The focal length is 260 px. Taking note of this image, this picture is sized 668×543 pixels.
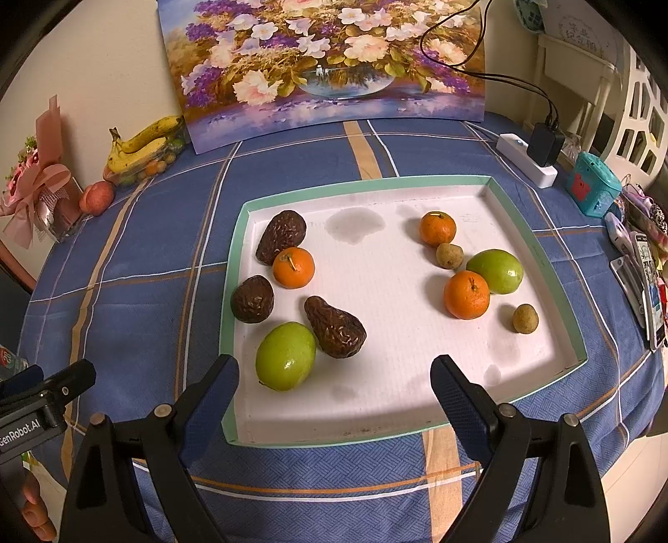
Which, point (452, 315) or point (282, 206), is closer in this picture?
point (452, 315)

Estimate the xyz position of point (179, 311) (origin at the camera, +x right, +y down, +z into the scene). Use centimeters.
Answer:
(-15.9, 2.6, 23.0)

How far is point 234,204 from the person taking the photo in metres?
0.302

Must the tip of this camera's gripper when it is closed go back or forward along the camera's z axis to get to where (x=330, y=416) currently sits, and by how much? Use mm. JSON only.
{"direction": "forward", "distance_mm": 41}

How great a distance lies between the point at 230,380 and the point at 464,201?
0.297 meters

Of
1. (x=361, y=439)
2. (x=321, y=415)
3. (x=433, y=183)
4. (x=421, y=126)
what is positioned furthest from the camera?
(x=421, y=126)

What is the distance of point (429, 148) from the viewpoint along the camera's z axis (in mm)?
326

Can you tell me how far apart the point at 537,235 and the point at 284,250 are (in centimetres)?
29.3

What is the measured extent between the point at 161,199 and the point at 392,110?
0.440 m

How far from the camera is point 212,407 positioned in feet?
0.257

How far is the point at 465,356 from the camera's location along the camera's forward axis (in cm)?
17.9

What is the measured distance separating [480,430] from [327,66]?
1.636 feet

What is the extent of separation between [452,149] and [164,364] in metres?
0.470

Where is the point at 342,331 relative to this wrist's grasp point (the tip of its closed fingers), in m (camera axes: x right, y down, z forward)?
(0.006, -0.006, 0.045)

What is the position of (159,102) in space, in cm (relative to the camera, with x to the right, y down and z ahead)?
(-38.4, -40.8, 35.4)

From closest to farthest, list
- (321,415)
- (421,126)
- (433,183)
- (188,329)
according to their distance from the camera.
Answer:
(321,415) → (188,329) → (433,183) → (421,126)

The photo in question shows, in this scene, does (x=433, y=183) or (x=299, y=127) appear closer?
(x=433, y=183)

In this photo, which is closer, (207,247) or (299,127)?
(207,247)

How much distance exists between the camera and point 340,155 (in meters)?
0.328

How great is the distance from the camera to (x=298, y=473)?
0.485 ft

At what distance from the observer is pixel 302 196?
25.9 cm

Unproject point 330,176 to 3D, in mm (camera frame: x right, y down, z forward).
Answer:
(-4, -139, 303)

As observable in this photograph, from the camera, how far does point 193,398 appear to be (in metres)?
0.072

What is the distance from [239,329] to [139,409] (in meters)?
0.143

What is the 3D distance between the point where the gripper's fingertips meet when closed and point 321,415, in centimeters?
7.1

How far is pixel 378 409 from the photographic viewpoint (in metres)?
0.169

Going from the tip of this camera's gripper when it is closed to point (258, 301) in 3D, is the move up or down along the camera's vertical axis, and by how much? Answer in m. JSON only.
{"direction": "up", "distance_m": 0.025}
